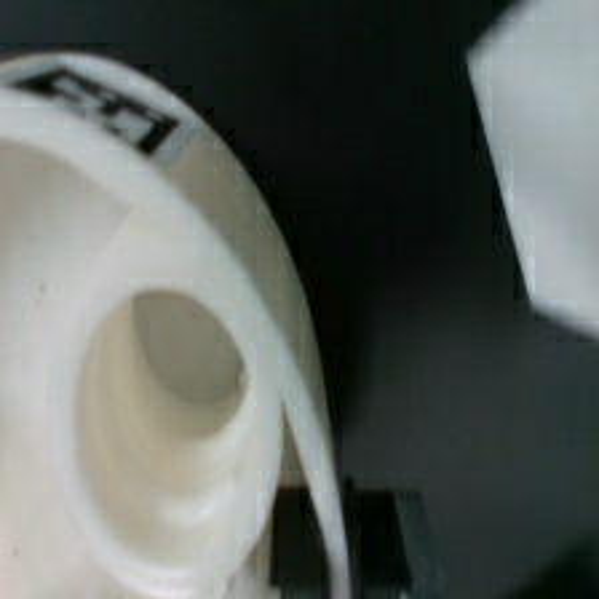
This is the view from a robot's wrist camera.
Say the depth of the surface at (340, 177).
~8.5 centimetres.
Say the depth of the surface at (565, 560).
~10.8 centimetres.
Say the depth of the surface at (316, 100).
~8.2 centimetres.
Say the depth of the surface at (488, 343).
~9.5 centimetres.
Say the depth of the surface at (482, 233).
~9.0 centimetres.
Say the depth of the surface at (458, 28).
~8.1 centimetres.
